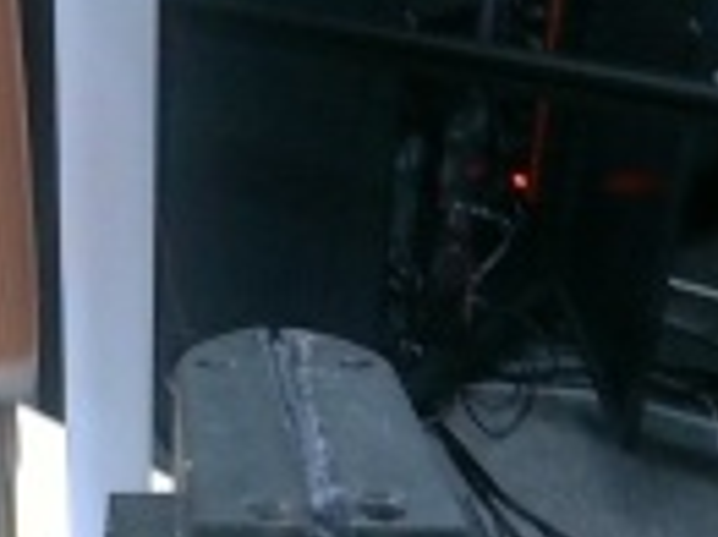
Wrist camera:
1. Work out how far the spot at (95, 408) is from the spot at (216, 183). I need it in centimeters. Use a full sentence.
Measured point to point, the spot at (95, 408) and the spot at (216, 183) are 154.7 cm apart.
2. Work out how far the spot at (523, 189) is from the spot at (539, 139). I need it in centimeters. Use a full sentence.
Measured point to point, the spot at (523, 189) and the spot at (539, 139) are 9.0 cm apart.
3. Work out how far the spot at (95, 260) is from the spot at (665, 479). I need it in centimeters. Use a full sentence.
Measured point to point, the spot at (95, 260) and the spot at (665, 479) are 176.4 cm apart.
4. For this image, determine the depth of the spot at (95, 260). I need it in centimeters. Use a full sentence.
The spot at (95, 260) lies at roughly 23.3 cm from the camera.
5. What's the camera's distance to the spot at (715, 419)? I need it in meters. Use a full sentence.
The spot at (715, 419) sits 2.076 m from the camera.
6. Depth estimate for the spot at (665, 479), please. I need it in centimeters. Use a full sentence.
The estimated depth of the spot at (665, 479) from the camera is 189.0 cm.
